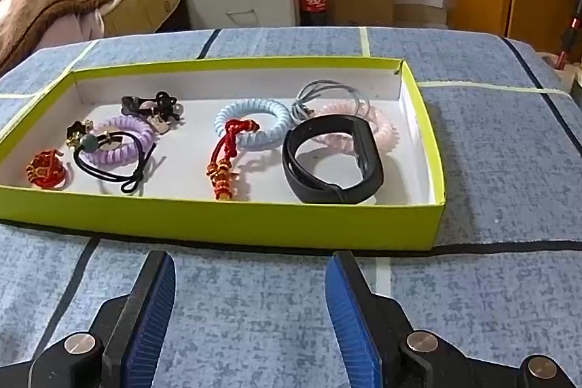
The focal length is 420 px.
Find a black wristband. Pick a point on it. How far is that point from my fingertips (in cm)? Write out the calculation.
Where the fingertips would meet: at (250, 273), depth ≈ 12.9 cm
Black wristband: at (312, 190), depth ≈ 21.5 cm
Forward = object depth - fingertip depth = 21.5 - 12.9 = 8.6 cm
Right of the fingertips ≈ 3.3 cm
Down from the fingertips ≈ -2.0 cm
Total distance = sqrt(forward^2 + right^2 + down^2) = sqrt(8.6^2 + 3.3^2 + (-2.0)^2) = 9.4 cm
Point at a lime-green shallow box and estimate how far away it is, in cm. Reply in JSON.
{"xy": [176, 206], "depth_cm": 19.8}
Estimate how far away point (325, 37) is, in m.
0.40
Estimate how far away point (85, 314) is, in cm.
18.5
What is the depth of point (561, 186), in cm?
20.7
